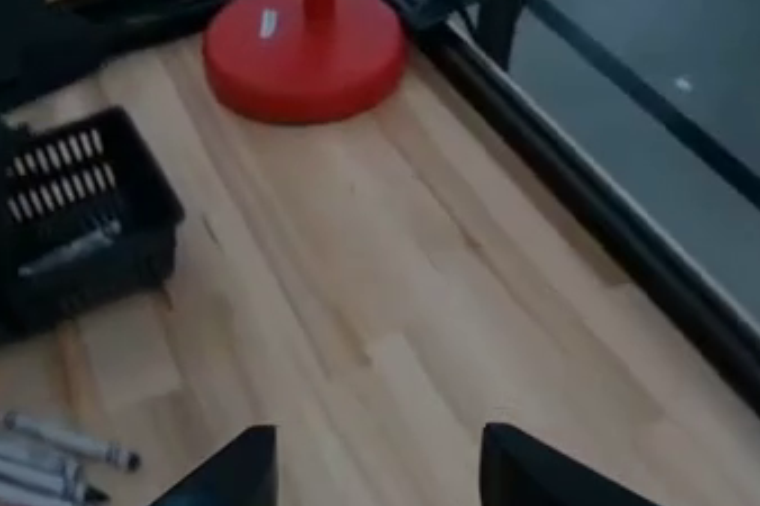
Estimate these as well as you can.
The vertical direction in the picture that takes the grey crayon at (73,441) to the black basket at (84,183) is up.
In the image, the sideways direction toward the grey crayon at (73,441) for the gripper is left.
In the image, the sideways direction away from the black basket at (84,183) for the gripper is right.
